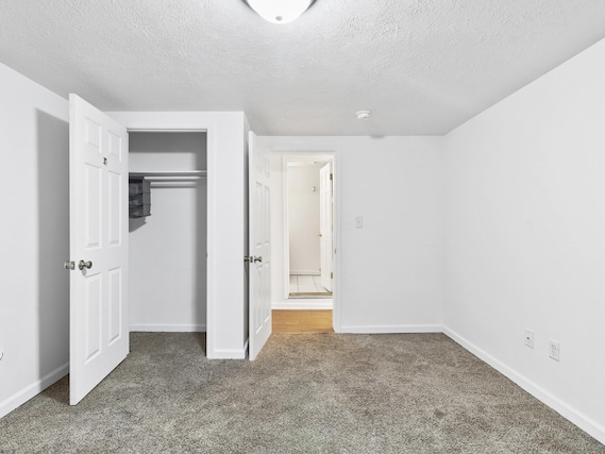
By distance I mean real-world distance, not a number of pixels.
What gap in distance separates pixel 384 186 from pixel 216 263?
1.96 m

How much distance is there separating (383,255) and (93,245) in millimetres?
2747

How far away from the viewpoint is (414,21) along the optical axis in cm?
174

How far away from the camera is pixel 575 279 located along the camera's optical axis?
217 cm

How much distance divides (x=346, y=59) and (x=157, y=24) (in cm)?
101

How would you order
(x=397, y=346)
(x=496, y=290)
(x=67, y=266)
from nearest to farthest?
(x=67, y=266)
(x=496, y=290)
(x=397, y=346)

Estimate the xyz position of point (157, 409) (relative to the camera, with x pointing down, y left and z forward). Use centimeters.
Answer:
(112, 88, 225)

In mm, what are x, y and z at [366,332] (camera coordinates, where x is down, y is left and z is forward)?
(1122, -678, 3963)

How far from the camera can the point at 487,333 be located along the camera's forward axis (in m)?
3.10

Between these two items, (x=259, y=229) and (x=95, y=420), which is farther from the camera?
(x=259, y=229)

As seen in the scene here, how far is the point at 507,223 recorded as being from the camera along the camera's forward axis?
2.82 m

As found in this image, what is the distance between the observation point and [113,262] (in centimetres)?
277

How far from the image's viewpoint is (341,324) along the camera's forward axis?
3.96 m

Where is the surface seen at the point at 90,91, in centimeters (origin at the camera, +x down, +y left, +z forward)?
(-97, 152, 264)

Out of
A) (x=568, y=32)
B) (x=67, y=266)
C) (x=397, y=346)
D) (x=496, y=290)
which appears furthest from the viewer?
(x=397, y=346)

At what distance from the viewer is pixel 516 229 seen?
107 inches

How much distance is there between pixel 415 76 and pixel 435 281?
235cm

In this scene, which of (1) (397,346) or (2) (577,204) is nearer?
(2) (577,204)

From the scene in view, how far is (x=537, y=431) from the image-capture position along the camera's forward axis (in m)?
2.06

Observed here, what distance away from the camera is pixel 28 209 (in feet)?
7.75

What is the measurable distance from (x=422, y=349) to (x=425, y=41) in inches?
102

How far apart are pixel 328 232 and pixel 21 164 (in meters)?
4.06

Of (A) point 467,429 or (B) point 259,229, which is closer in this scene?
(A) point 467,429
